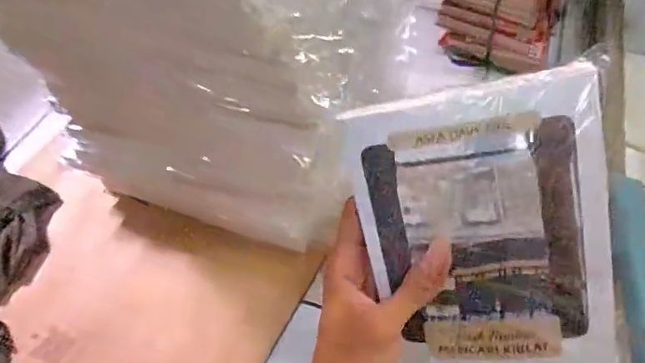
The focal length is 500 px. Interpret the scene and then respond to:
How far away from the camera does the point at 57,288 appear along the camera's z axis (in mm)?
601

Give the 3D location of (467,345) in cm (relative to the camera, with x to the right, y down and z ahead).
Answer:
(9.2, 10.3, 31.1)

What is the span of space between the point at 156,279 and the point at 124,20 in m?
0.288

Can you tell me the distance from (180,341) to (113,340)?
0.071 metres

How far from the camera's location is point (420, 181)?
28.2 cm

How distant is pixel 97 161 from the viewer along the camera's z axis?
0.624 m

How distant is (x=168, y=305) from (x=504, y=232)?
0.437 meters

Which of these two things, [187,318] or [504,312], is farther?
[187,318]

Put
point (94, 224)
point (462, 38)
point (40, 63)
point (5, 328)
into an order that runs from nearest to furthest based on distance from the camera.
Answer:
point (40, 63) < point (5, 328) < point (94, 224) < point (462, 38)

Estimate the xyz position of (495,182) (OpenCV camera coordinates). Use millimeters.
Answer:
(97, 1, 274)

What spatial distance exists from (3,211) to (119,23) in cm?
26.9

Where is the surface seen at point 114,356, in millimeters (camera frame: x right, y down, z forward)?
(-224, 191, 570)

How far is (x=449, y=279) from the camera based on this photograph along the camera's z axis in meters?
0.297

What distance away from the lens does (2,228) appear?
61.1 cm

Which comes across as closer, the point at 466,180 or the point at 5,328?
the point at 466,180

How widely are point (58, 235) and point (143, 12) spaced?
29.1cm

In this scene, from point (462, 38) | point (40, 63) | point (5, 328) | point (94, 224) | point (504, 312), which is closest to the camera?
point (504, 312)

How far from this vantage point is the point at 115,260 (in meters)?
0.622

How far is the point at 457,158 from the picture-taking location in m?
0.272

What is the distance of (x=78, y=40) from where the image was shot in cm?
53.1

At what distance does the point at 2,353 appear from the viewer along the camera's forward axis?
0.558 metres

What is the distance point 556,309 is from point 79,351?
0.497 metres

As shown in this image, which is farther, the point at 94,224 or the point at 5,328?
the point at 94,224
